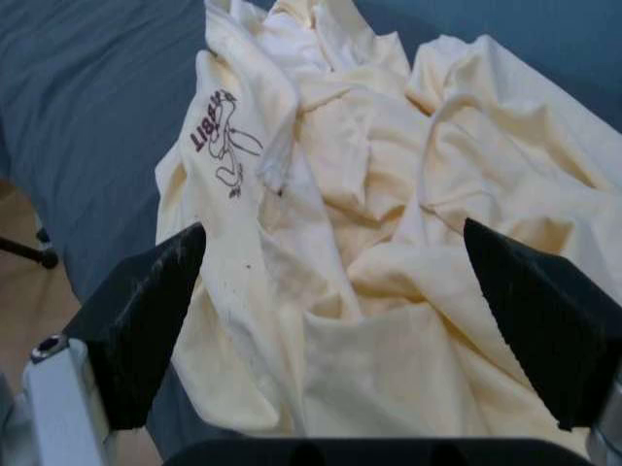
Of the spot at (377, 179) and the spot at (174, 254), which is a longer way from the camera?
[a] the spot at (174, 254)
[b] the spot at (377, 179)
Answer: b
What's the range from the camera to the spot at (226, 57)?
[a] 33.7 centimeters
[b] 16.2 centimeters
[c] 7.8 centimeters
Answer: a
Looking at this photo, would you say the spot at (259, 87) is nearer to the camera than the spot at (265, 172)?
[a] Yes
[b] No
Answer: b
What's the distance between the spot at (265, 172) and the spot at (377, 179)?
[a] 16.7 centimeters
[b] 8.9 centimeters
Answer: b
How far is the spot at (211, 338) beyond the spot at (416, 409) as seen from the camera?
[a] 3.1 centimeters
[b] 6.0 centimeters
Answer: b
